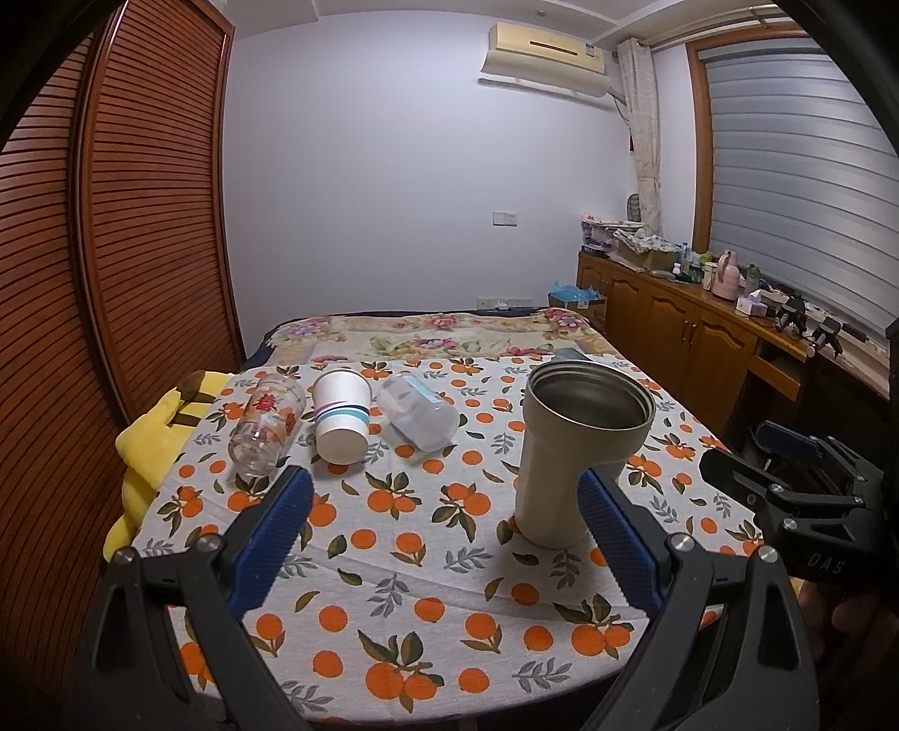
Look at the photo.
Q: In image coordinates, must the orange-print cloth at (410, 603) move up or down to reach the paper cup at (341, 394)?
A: Up.
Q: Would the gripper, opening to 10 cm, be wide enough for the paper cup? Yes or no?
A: Yes.
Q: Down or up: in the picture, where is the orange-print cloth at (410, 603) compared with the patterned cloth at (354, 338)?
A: Down.
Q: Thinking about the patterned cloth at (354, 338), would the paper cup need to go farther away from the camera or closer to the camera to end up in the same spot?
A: Farther.
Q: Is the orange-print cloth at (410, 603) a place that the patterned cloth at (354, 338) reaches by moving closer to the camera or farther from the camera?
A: Closer.
